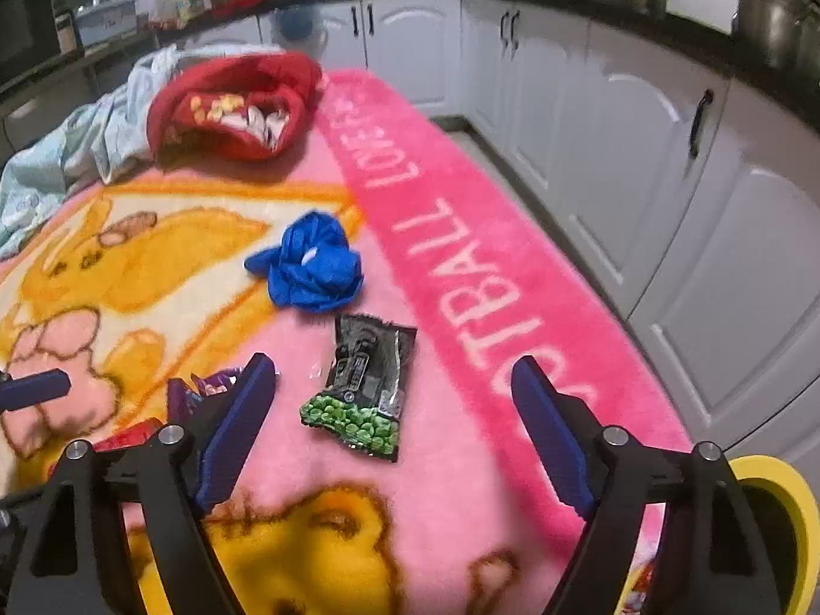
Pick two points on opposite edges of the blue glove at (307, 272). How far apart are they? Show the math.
Physical size ≈ 6.2 cm
Opposite edges: (271, 301), (347, 242)
Size in the image = √((347 − 271)² + (301 − 242)²) = 96 px
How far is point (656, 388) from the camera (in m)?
0.169
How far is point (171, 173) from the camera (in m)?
0.382
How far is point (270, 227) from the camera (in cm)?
28.9
